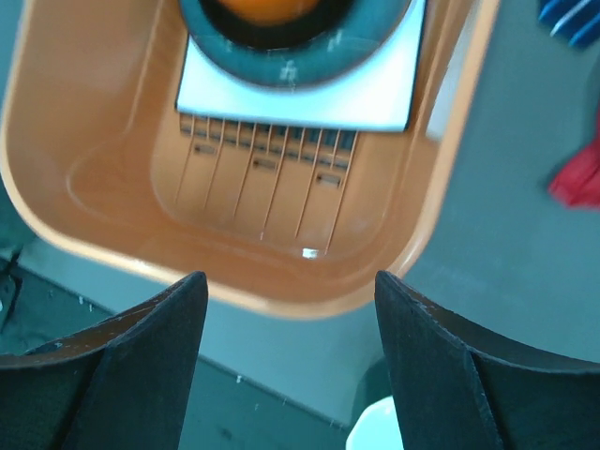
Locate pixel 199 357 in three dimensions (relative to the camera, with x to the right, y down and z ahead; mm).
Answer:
(-106, 136, 385)

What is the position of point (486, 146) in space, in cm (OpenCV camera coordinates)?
(17.2, -7.5, 33.7)

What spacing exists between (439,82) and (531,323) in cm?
22.9

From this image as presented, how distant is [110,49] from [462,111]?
0.27 metres

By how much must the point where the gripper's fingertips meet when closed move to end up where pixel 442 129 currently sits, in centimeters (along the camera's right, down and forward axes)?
(8.0, -7.3, 4.8)

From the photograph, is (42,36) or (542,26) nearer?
(42,36)

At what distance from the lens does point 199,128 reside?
36.3cm

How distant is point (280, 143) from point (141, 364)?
289 mm

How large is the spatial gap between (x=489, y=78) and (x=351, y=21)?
14.0 cm

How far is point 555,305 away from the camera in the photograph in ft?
1.07

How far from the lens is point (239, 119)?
1.113 feet

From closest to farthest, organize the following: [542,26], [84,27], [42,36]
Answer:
[42,36], [84,27], [542,26]

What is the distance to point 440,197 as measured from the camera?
0.18m

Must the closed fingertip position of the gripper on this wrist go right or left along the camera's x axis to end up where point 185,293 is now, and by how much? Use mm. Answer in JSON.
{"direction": "left", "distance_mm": 32}

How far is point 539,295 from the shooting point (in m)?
0.33

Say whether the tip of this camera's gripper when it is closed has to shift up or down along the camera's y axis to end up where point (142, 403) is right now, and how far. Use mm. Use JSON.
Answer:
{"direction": "down", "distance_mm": 20}

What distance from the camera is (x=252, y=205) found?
0.35 meters

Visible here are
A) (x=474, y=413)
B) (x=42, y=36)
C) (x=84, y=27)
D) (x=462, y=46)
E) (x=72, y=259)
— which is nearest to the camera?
(x=474, y=413)

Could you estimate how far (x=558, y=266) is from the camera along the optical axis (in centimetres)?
32.5

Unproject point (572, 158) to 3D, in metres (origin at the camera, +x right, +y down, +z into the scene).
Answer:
(0.237, -0.060, 0.315)

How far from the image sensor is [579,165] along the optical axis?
1.016ft

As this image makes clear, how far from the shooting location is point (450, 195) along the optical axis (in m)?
0.34

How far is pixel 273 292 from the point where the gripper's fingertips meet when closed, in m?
0.07

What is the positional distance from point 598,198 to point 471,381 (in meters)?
0.32

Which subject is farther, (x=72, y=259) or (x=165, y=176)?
(x=72, y=259)

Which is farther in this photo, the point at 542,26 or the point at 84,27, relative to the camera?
the point at 542,26

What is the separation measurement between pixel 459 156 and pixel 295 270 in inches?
7.37
